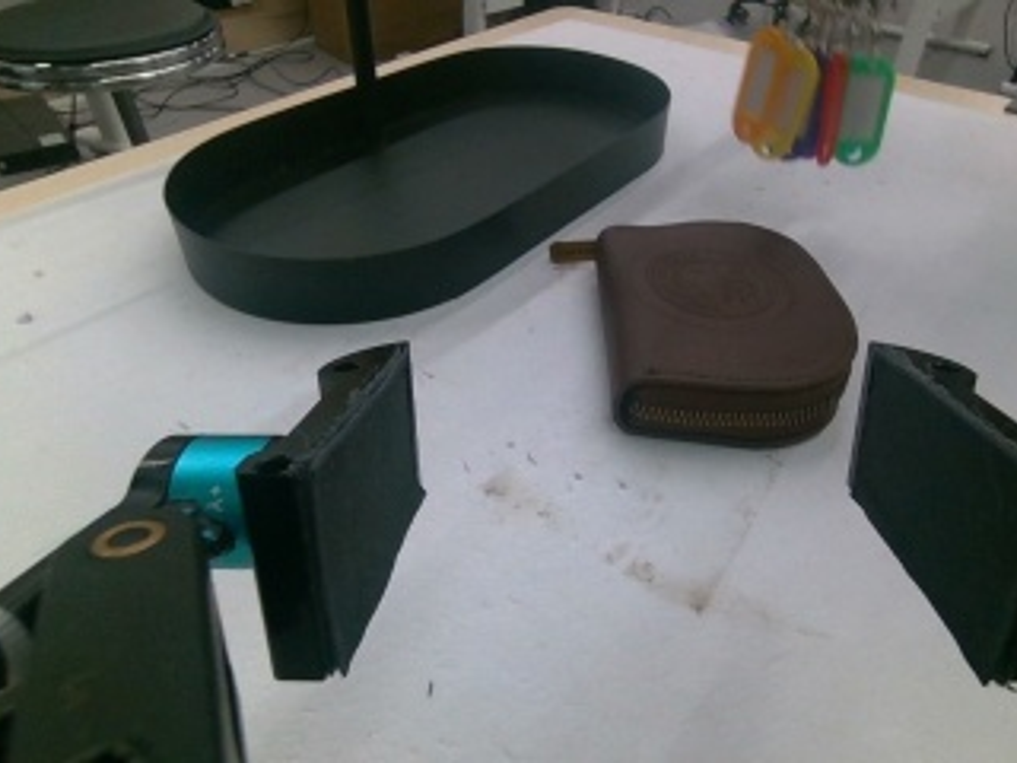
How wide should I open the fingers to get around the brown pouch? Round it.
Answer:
Somewhere near 9 centimetres.
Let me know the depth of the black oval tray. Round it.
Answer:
Looks like 34 centimetres.
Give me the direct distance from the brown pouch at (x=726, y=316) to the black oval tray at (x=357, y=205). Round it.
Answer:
My estimate is 20 centimetres.
